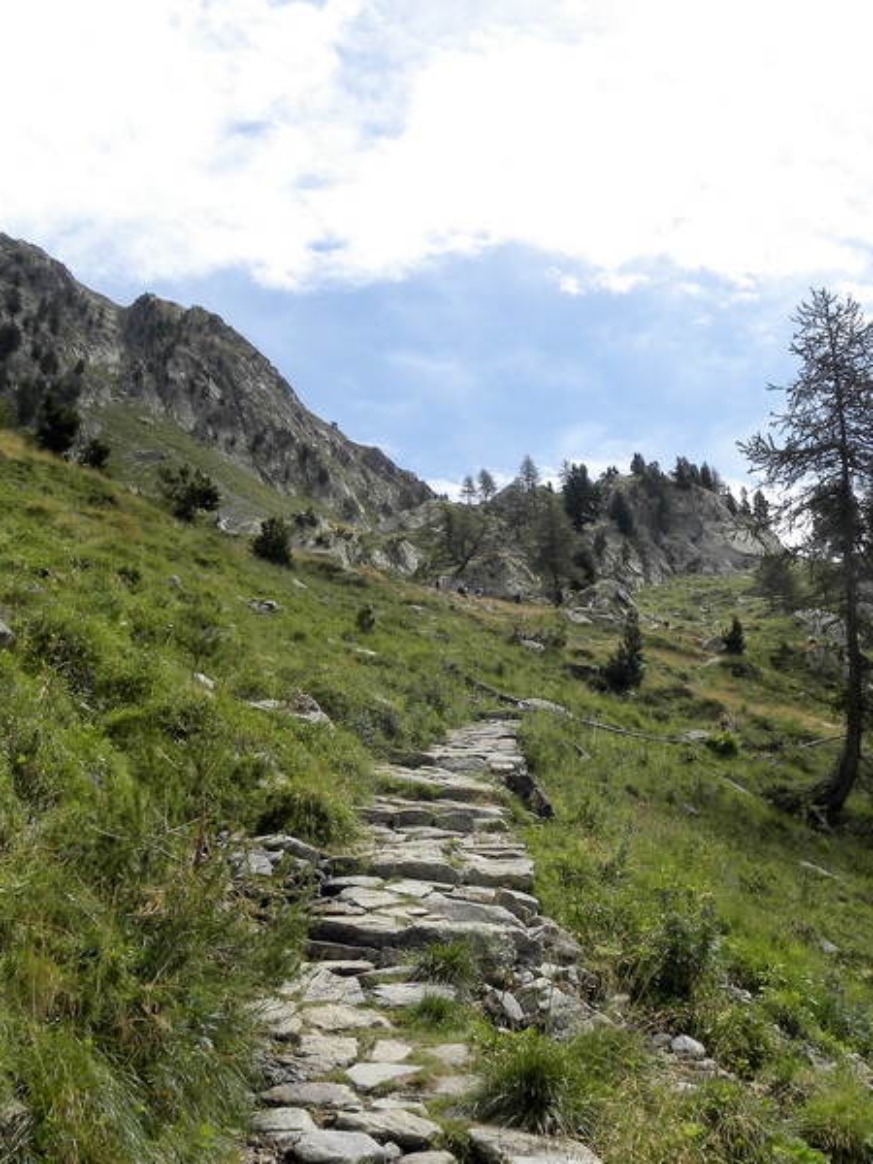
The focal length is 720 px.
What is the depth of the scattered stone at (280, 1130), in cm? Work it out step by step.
Edge pixels: (252, 1127), (318, 1127)
Real span ≈ 35.0 cm
Span in the image = 318 - 252 = 66 px
Depth = focal length × real span / span in the image = 720 × 35.0 / 66 = 381.8 cm
